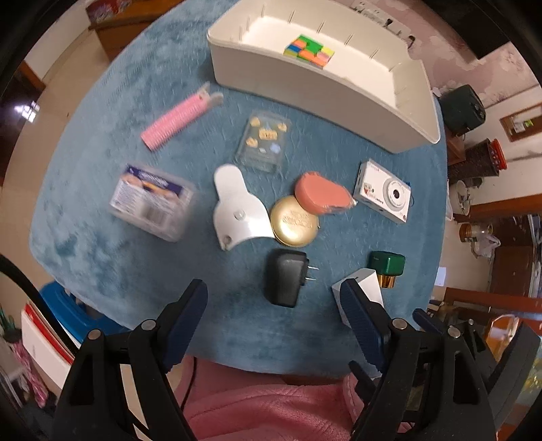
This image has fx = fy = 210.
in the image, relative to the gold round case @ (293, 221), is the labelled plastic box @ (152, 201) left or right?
left

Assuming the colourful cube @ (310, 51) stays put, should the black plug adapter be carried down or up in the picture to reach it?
up

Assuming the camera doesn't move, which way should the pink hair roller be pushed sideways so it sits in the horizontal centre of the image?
right

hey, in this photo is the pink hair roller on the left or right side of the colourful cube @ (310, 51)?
left

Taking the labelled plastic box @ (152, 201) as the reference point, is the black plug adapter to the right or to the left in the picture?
right

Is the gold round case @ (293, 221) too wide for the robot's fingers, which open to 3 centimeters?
yes

